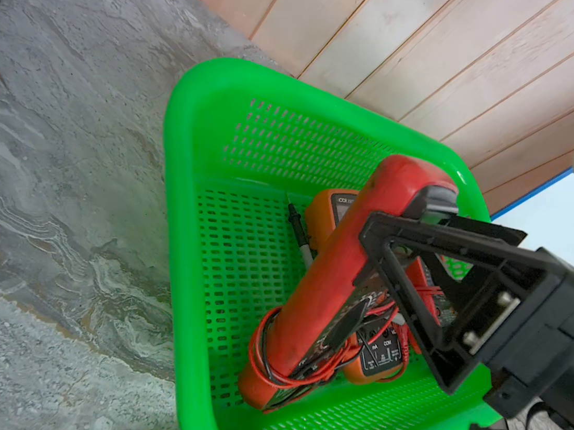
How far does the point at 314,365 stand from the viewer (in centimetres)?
22.1

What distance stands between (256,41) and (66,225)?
288 millimetres

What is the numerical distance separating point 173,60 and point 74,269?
199 millimetres

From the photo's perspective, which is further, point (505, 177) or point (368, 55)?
point (505, 177)

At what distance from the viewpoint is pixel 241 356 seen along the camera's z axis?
0.887ft

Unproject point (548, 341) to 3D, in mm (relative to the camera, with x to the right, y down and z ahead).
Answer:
(98, 44, 123)

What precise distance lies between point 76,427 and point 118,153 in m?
0.18

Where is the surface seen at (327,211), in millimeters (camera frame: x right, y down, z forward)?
(38, -2, 323)

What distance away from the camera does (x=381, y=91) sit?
0.45m

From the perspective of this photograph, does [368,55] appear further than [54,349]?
Yes

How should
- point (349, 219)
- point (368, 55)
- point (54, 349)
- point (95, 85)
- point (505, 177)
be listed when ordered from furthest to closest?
point (505, 177), point (368, 55), point (95, 85), point (54, 349), point (349, 219)

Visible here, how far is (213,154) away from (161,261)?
8.9 cm

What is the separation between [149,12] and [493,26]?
1.124ft

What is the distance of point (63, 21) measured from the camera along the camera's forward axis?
0.948ft

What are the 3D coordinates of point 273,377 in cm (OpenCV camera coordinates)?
(-0.9, 10.0, 22.0)

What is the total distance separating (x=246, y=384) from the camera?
24.0 cm

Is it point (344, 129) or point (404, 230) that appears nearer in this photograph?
point (404, 230)

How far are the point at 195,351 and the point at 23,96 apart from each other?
21.1 centimetres

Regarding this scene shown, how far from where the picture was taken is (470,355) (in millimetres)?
133

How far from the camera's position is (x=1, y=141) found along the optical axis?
23.5 cm

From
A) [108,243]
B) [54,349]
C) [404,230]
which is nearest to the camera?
[404,230]

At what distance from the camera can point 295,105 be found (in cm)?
26.7

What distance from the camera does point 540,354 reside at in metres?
0.12
